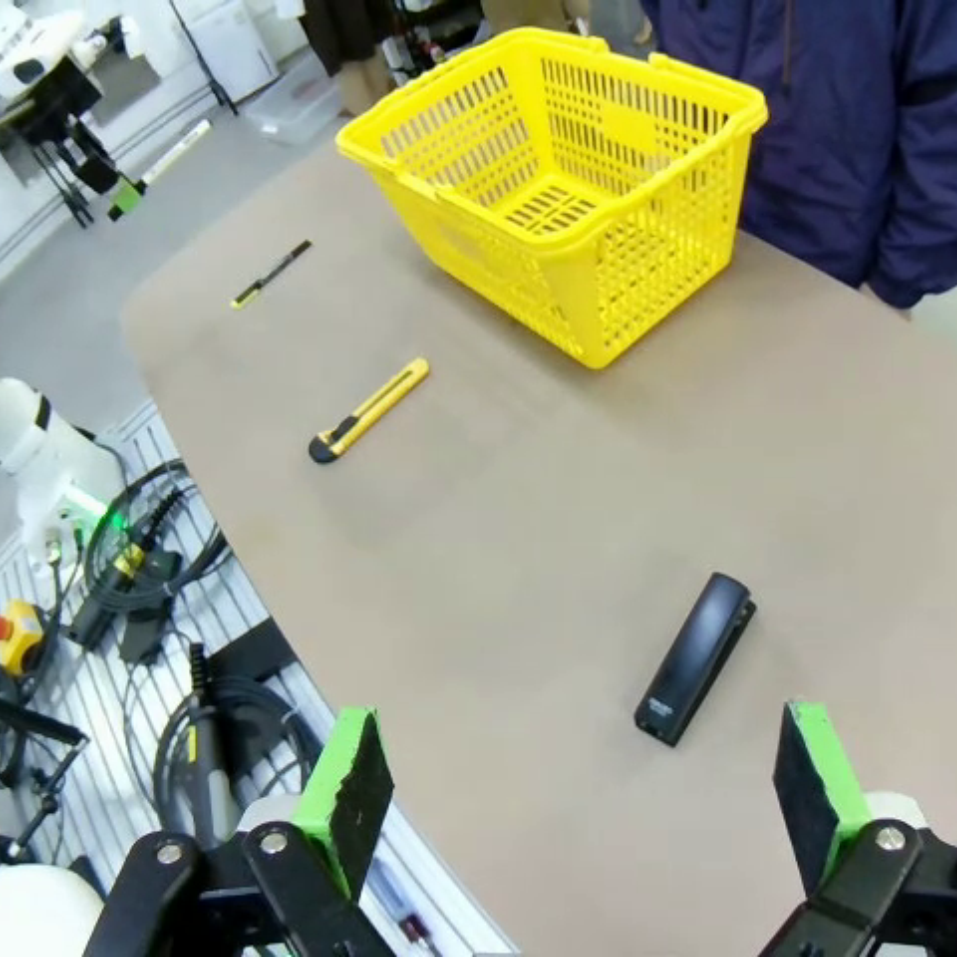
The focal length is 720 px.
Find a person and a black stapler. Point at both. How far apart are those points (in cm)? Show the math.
Person: pixel (872, 120), depth: about 63.0 cm
Black stapler: pixel (696, 660), depth: about 45.8 cm
Gap in the image plane: about 54.3 cm
Depth gap = 63.0 - 45.8 = 17.2 cm
Straight-line distance = sqrt(gap in the image plane^2 + depth gap^2) = sqrt(54.3^2 + 17.2^2) = 57.0 cm
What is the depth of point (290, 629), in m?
0.584
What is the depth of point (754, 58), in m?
0.654
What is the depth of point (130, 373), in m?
2.303
